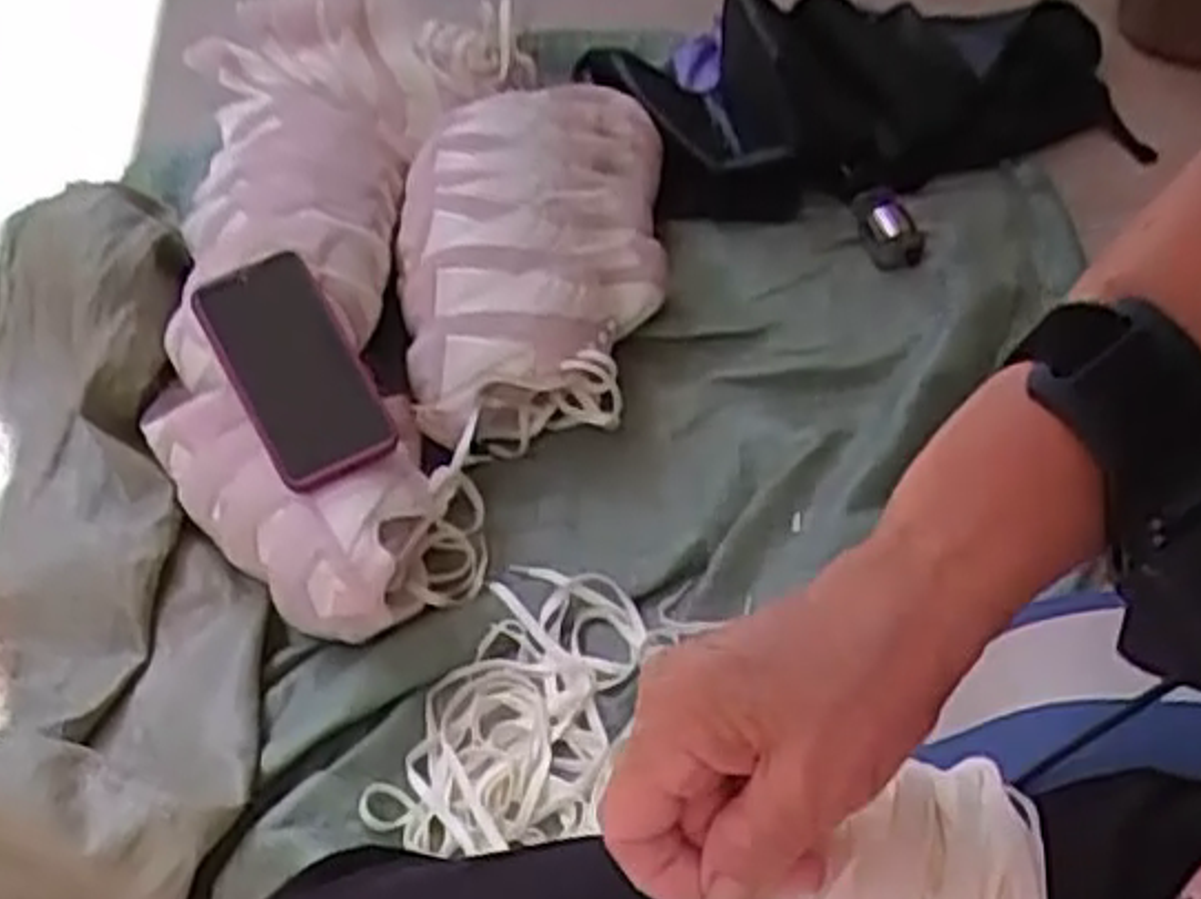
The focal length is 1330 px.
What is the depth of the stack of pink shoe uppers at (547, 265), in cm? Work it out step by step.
Endpoints: (524, 90), (524, 444)
True span ≈ 28.3 cm
Apparent span = 444 - 90 = 354 px
Depth = focal length × true span / apparent span = 1330 × 28.3 / 354 = 106.3 cm
